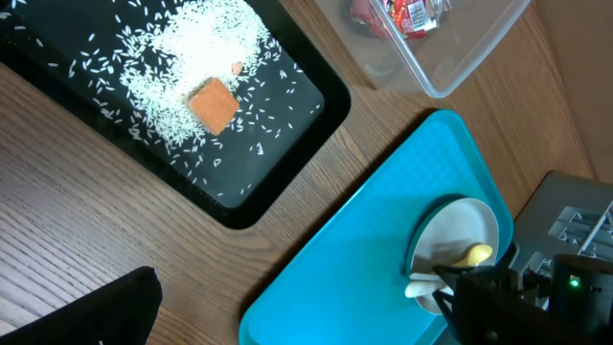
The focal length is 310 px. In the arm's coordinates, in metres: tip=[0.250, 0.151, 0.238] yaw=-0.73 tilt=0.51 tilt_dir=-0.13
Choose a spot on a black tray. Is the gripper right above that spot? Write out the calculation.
Black tray: pixel (237, 211)
Spot straight below the gripper: (205, 166)
Error right in the picture ≈ 0.030 m
Error up in the picture ≈ -0.051 m
Picture right, in the arm's axes = (cos(yaw), sin(yaw)) = (cos(-0.73), sin(-0.73)) = (0.745, -0.667)
Picture up, in the arm's axes = (-sin(yaw), cos(yaw)) = (0.667, 0.745)
Move = error right × picture right + error up × picture up = 0.030 × (0.745, -0.667) + (-0.051) × (0.667, 0.745) = (-0.012, -0.058) m
New position = tip + move = (0.250, 0.151) + (-0.012, -0.058) = (0.238, 0.093) m
Distance to move = √((-0.012)² + (-0.058)²) = 0.059 m
Lined up (within 0.02 m)? 0.059 ≥ 0.02, so no
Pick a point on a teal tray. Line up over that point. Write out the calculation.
Teal tray: pixel (335, 302)
Spot straight below the gripper: (205, 166)
Error right in the picture ≈ 0.158 m
Error up in the picture ≈ -0.193 m
Picture right, in the arm's axes = (cos(yaw), sin(yaw)) = (cos(-0.73), sin(-0.73)) = (0.745, -0.667)
Picture up, in the arm's axes = (-sin(yaw), cos(yaw)) = (0.667, 0.745)
Move = error right × picture right + error up × picture up = 0.158 × (0.745, -0.667) + (-0.193) × (0.667, 0.745) = (-0.011, -0.249) m
New position = tip + move = (0.250, 0.151) + (-0.011, -0.249) = (0.239, -0.098) m
Distance to move = √((-0.011)² + (-0.249)²) = 0.249 m
Lined up before the move (within 0.02 m)? 0.249 ≥ 0.02, so no
